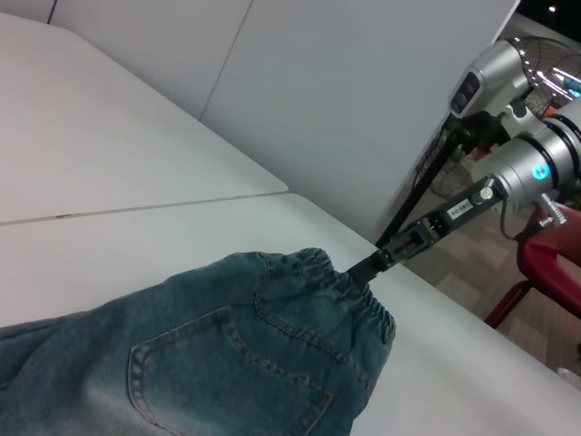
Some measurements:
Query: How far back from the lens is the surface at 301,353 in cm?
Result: 47.0 centimetres
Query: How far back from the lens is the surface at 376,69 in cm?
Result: 90.7 centimetres
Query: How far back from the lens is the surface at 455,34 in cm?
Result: 85.0 centimetres
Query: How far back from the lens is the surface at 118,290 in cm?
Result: 45.0 centimetres
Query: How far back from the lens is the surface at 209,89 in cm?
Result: 104.2 centimetres
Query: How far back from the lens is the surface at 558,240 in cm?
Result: 159.1 centimetres
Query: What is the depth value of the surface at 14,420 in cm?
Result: 29.9 centimetres
